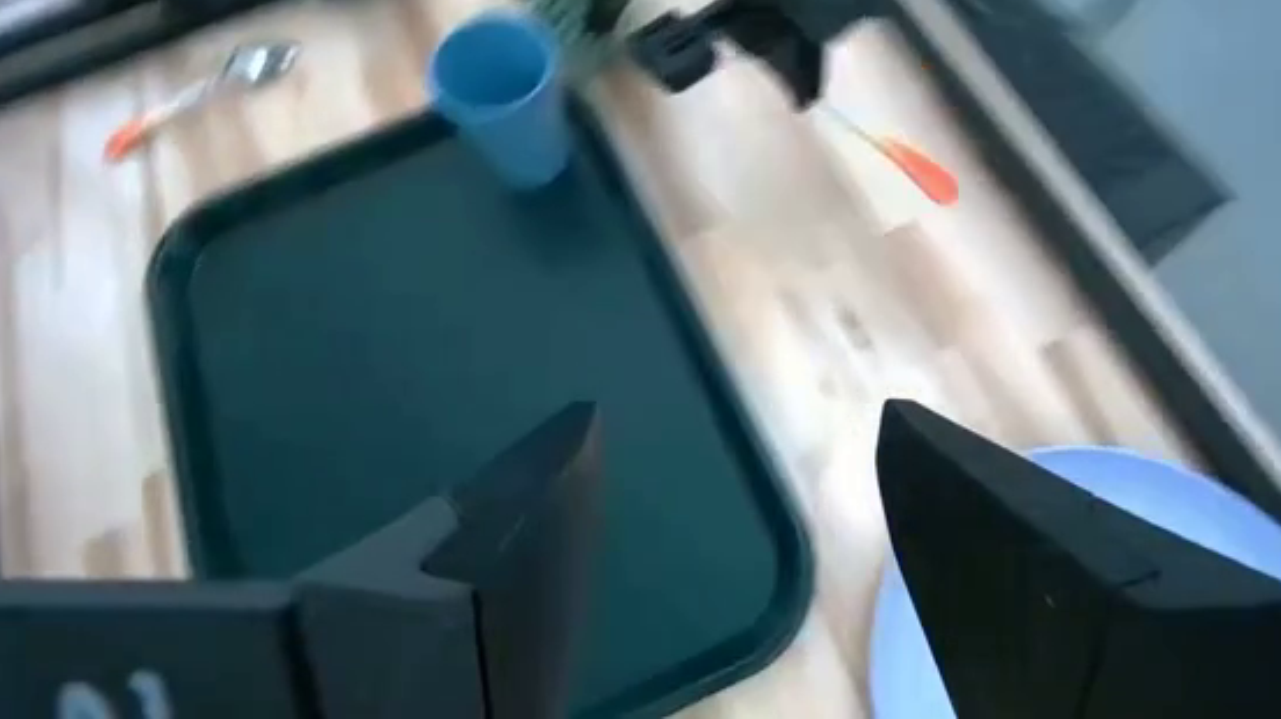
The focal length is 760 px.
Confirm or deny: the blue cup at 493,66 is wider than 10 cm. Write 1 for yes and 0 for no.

0

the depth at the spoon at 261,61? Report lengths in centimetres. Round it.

64

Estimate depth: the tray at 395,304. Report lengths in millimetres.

537

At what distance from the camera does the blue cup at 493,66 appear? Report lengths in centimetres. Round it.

52

